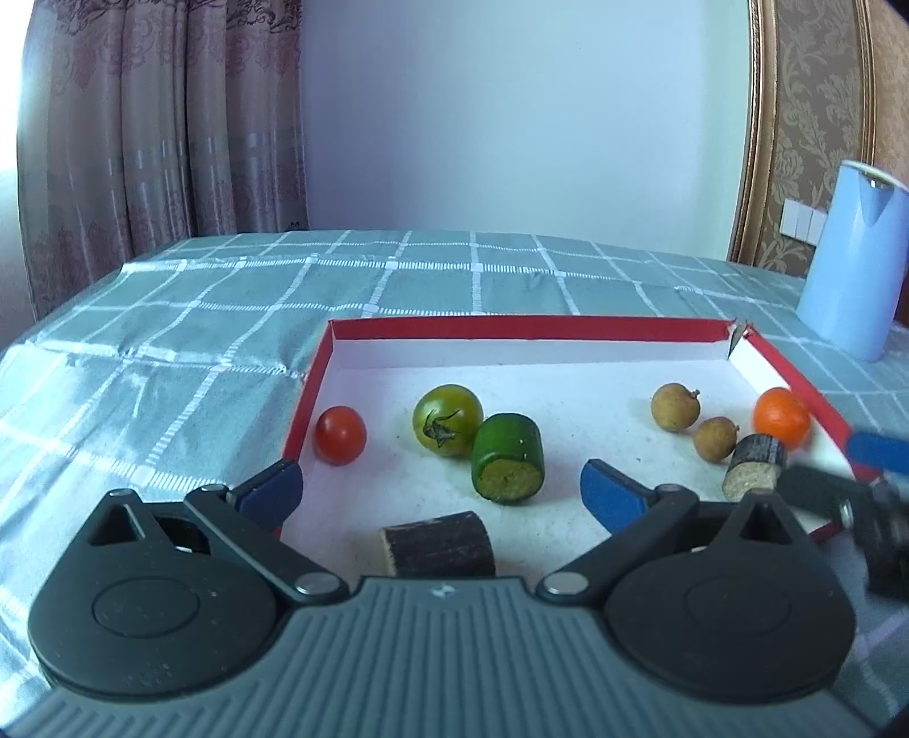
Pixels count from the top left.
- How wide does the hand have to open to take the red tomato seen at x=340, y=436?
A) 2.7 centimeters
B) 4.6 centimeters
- A)
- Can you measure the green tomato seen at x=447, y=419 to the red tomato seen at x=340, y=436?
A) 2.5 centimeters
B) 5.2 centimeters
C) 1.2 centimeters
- B)
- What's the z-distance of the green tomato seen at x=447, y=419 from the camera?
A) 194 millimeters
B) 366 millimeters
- A)
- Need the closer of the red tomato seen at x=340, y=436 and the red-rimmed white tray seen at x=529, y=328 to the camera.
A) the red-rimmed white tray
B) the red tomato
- B)
